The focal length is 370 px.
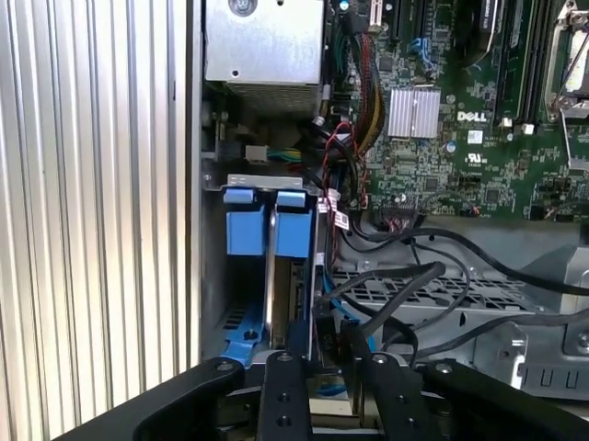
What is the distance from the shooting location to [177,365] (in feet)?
1.314

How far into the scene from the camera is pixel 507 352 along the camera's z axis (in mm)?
232

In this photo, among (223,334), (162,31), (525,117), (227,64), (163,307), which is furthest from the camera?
(163,307)

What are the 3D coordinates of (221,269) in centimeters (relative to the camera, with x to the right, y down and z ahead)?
(-5.5, 3.4, 27.8)

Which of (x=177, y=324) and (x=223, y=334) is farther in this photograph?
(x=177, y=324)

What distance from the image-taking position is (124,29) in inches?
13.87

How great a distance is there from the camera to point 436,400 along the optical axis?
99mm

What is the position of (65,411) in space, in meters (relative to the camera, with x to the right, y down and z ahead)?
(-0.261, 0.213, 0.412)

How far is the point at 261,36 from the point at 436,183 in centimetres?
22.1

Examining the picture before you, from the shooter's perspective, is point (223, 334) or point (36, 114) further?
point (36, 114)

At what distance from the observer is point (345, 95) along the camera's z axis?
1.077ft

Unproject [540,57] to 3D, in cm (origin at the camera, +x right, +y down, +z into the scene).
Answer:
(21.2, -14.4, 30.9)

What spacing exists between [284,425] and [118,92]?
37.5 centimetres

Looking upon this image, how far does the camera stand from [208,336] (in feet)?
0.814

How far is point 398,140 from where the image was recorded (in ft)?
1.088

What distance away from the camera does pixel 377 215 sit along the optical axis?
35.4 centimetres

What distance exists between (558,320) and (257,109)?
0.841ft

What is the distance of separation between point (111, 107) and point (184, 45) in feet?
0.313

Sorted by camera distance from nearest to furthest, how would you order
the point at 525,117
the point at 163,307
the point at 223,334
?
1. the point at 223,334
2. the point at 525,117
3. the point at 163,307

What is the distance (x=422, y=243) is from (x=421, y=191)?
55 mm

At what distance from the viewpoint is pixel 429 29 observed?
1.048 feet

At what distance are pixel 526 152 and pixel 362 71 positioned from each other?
184 millimetres

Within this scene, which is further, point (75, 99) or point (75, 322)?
point (75, 322)
